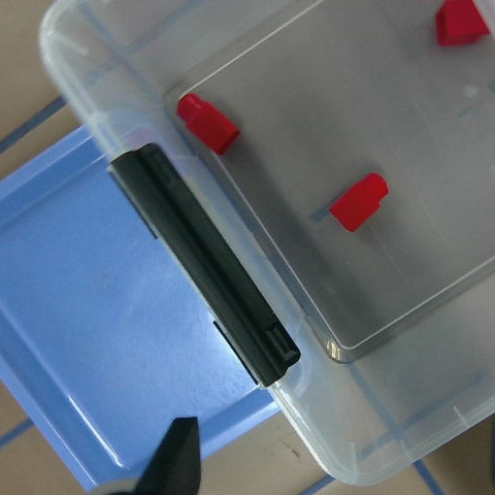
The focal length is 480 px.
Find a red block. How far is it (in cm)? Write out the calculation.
Location: (355, 206)
Edge pixels: (340, 221), (383, 178)
Apparent size = √((383 - 340)² + (221 - 178)²) = 61 px
True size ≈ 5.8 cm
Depth = focal length · true size / apparent size = 480 · 5.8 / 61 = 45.6 cm
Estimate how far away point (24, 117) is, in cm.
47.2
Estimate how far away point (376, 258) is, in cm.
49.3
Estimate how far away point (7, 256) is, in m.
0.48
